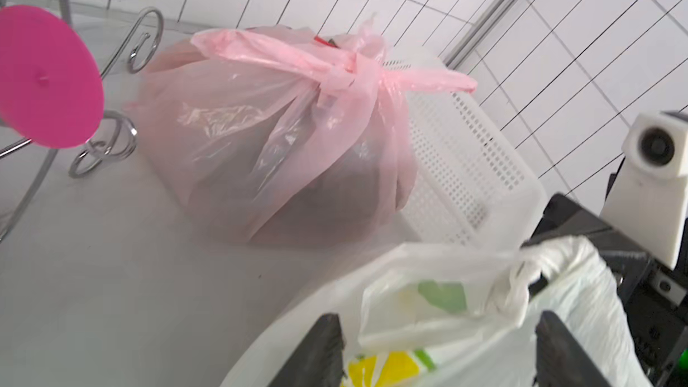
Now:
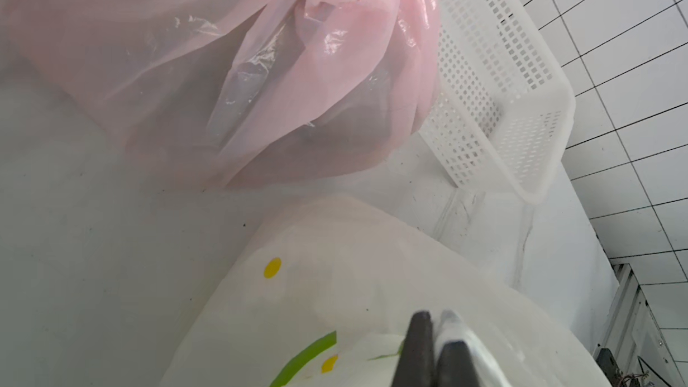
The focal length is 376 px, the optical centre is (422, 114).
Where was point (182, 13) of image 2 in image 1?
[243, 105]
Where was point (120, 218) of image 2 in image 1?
[173, 258]
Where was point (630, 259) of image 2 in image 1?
hidden
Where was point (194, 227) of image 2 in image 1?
[223, 273]
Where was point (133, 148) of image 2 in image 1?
[193, 203]
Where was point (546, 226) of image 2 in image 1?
hidden
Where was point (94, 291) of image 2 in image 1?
[148, 308]
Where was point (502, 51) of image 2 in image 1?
[481, 159]
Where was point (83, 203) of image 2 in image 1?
[151, 243]
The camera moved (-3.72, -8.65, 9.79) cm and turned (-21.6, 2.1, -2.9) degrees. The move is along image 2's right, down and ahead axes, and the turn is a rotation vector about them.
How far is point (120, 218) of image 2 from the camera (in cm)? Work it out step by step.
In image 1: (173, 258)
Lens distortion: small, but non-square pixels can throw off triangulation
Depth by eye ≈ 25.1 cm
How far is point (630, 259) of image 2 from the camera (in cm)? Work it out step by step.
In image 1: hidden, so can't triangulate
Depth by eye ≈ 70.7 cm
